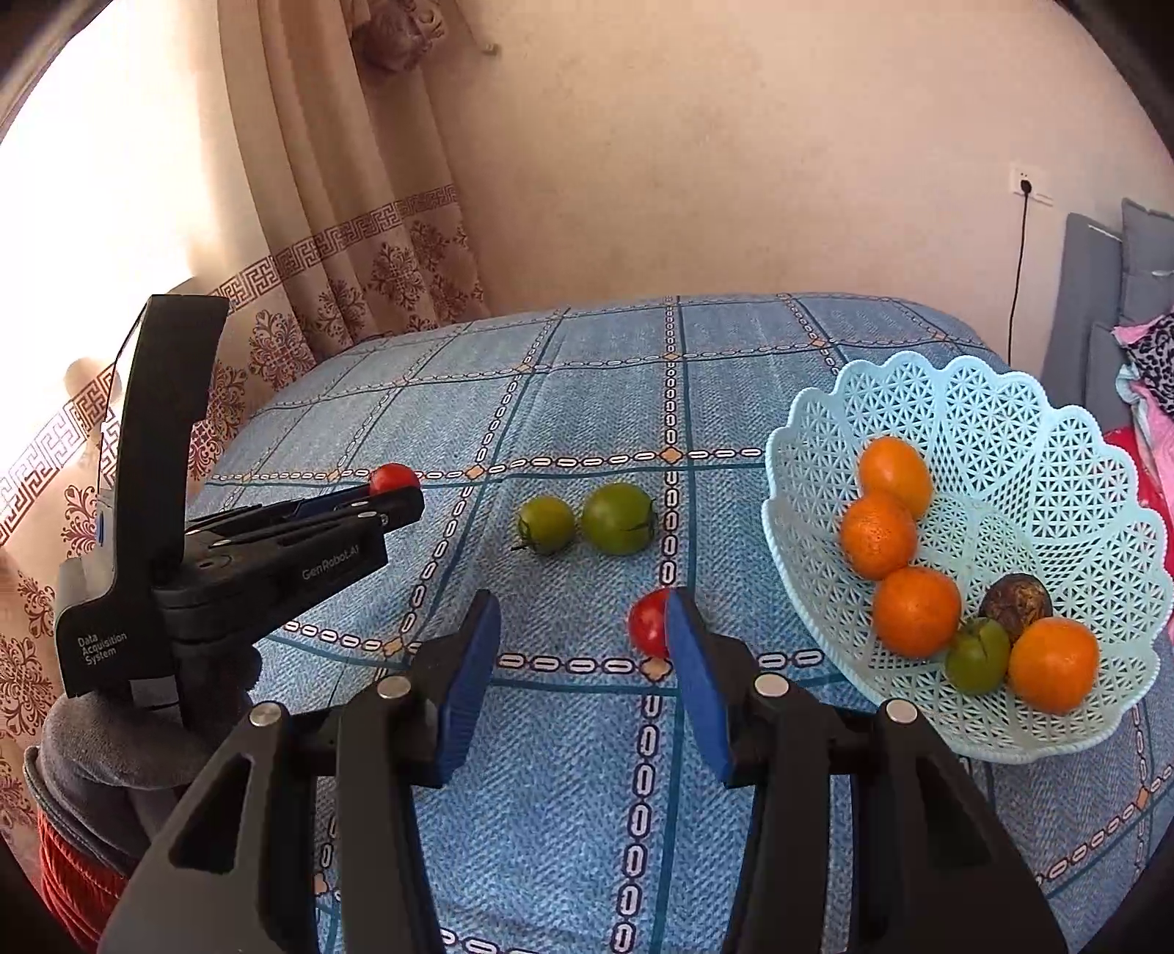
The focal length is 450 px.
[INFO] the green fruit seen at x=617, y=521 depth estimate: 20.5cm
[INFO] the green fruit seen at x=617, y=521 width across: 3.5cm
